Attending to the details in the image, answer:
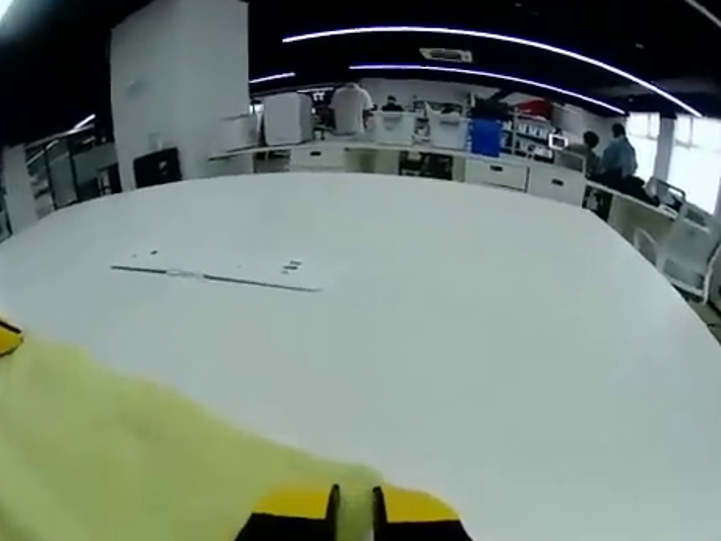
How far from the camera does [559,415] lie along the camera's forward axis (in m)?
0.143

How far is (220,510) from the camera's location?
91mm

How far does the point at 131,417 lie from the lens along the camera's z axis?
0.430ft

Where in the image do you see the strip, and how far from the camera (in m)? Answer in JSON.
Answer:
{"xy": [250, 282], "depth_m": 0.277}

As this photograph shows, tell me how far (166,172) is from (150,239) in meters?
2.290

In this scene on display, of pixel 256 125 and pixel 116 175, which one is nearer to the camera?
pixel 256 125

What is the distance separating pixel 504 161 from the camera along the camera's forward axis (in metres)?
1.809

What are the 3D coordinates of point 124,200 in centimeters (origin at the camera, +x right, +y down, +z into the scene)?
(-74.0, -26.4, 84.1)

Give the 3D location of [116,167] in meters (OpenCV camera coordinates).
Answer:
(-2.425, -1.193, 2.572)

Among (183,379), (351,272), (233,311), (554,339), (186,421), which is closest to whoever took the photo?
(186,421)

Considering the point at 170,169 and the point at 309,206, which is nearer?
the point at 309,206

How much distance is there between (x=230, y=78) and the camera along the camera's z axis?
261.0cm

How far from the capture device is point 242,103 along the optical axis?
2.858 metres

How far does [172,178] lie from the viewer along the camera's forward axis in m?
2.250

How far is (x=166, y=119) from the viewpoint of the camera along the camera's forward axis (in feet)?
7.133

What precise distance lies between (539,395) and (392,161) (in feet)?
14.154

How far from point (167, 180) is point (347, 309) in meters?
2.629

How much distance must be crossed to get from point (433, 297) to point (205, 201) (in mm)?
544

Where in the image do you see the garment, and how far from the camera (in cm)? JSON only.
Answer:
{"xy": [99, 462], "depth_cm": 10.1}
